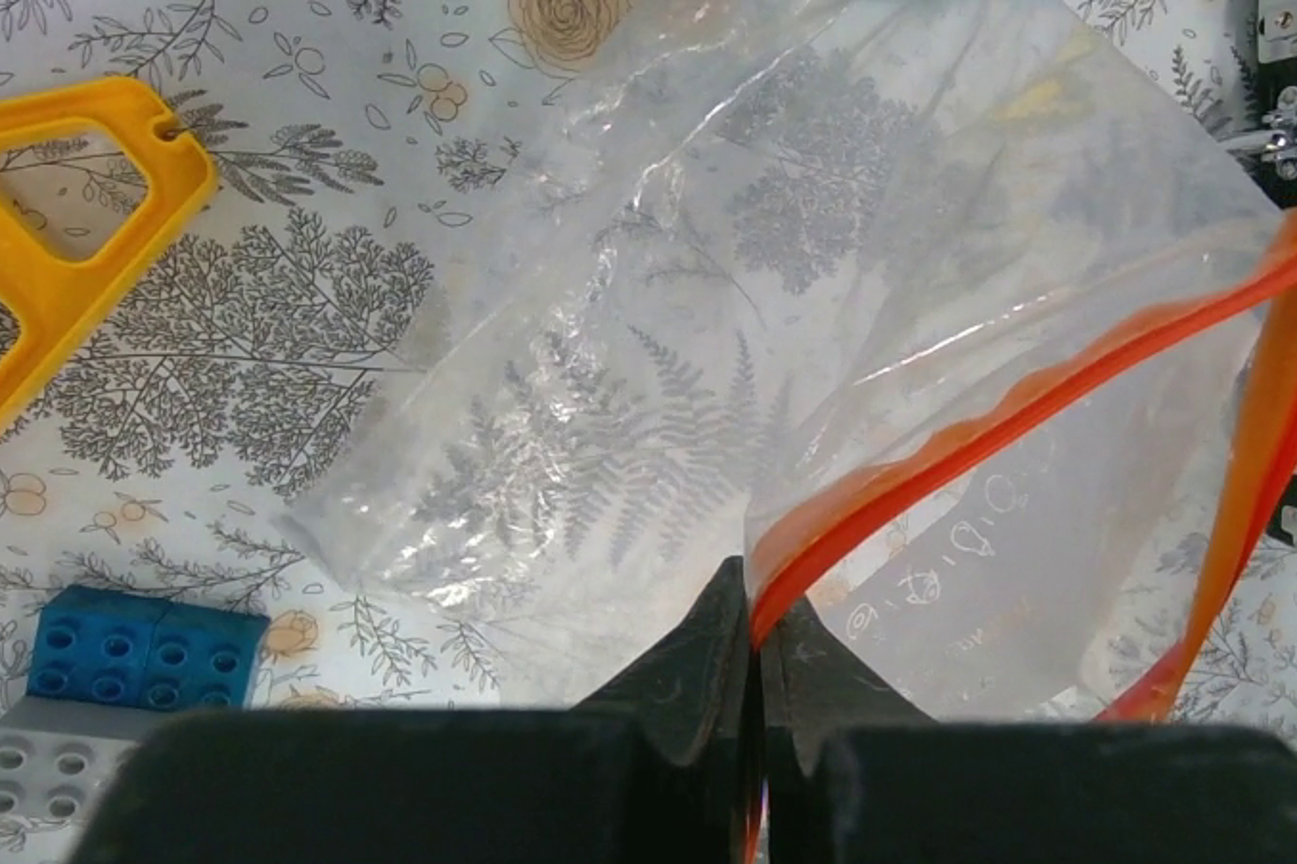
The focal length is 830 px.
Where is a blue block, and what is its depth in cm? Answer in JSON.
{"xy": [96, 623], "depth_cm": 27.2}
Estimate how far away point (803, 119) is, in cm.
31.1
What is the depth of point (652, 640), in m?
0.354
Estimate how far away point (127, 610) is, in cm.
28.0
